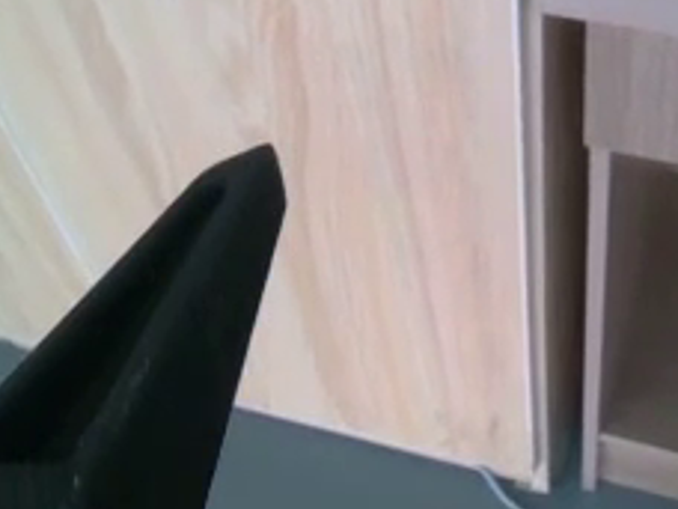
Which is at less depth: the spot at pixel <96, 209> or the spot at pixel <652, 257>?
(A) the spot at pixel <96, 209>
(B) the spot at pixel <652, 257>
(A) the spot at pixel <96, 209>
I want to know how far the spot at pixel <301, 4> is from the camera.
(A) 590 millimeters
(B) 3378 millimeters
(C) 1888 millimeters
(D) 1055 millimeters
(A) 590 millimeters
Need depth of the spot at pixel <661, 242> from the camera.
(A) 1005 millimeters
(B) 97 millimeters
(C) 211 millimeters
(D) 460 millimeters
(A) 1005 millimeters
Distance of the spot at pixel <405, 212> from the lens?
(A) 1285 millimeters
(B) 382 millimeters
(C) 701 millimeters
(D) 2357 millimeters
(C) 701 millimeters
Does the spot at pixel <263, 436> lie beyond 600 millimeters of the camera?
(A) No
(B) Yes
(B) Yes
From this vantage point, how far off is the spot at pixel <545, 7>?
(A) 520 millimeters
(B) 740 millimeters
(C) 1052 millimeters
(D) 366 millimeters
(A) 520 millimeters
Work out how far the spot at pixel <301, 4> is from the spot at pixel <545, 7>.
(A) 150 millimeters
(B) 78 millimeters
(A) 150 millimeters
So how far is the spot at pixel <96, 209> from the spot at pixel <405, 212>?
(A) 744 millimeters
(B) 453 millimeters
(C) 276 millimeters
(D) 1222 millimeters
(C) 276 millimeters
